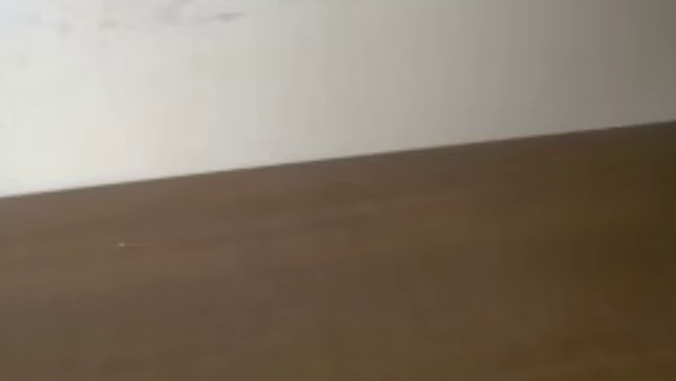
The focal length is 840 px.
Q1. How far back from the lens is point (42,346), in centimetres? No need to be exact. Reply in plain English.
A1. In camera coordinates, point (42,346) has a depth of 43 centimetres.

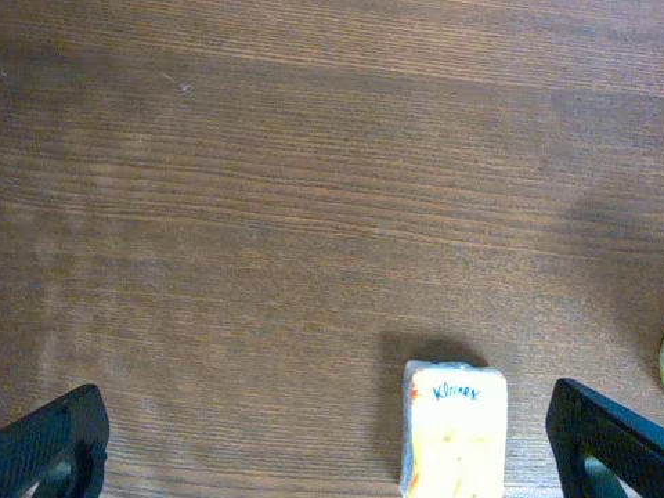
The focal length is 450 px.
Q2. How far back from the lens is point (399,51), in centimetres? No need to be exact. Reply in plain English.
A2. In camera coordinates, point (399,51) has a depth of 28 centimetres.

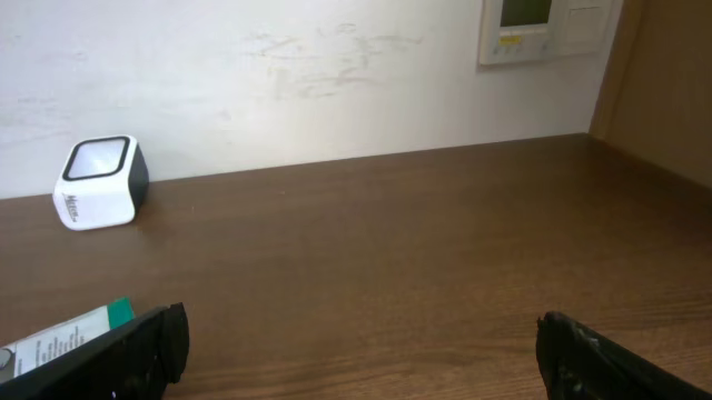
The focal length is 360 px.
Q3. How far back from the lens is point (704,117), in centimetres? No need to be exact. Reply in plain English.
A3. In camera coordinates, point (704,117) has a depth of 50 centimetres.

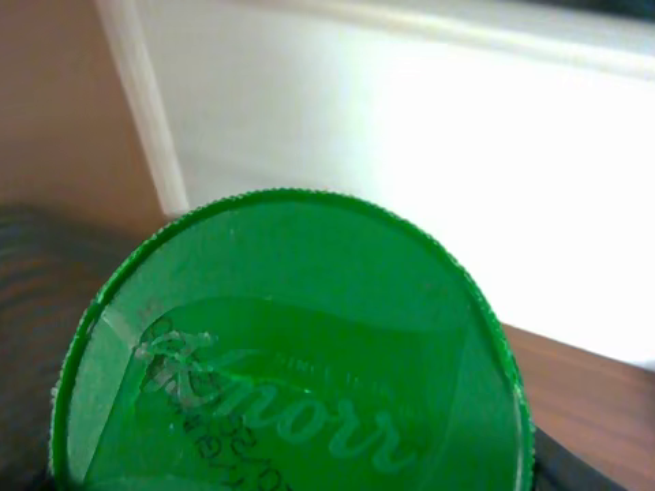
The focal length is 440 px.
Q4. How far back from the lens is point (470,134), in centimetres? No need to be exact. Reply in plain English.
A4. In camera coordinates, point (470,134) has a depth of 49 centimetres.

